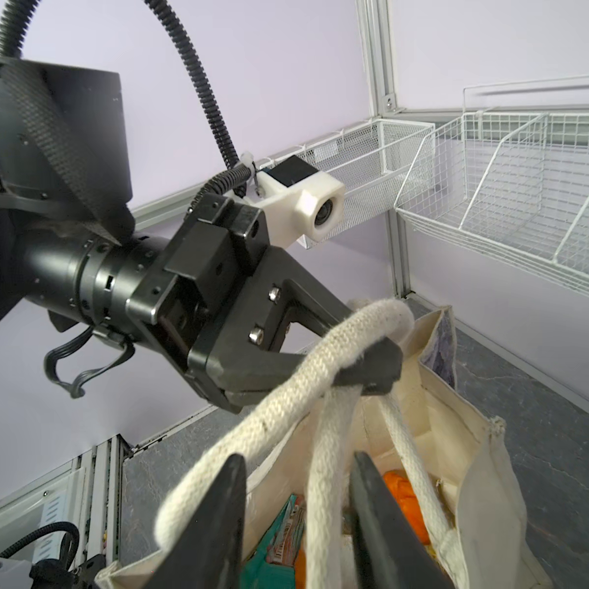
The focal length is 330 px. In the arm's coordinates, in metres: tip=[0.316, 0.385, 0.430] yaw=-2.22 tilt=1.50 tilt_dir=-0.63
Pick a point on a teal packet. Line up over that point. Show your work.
Teal packet: pixel (268, 555)
Where the gripper would land: (317, 535)
Error right in the image ~ -0.094 m
Error up in the image ~ 0.096 m, after correcting for the viewing angle (in raw pixels, the point is below the landing spot)
Image right, in the arm's axes = (cos(yaw), sin(yaw)) = (cos(-2.22), sin(-2.22)) = (-0.605, -0.797)
Image up, in the arm's axes = (-sin(yaw), cos(yaw)) = (0.797, -0.605)
Move = error right * image right + error up * image up = -0.094 * (-0.605, -0.797) + 0.096 * (0.797, -0.605) = (0.133, 0.017) m
New position = tip + move = (0.316, 0.385) + (0.133, 0.017) = (0.449, 0.402) m
Distance to move = sqrt(0.133**2 + 0.017**2) = 0.134 m
Lined up already (within 0.02 m)? 0.134 >= 0.02, so no
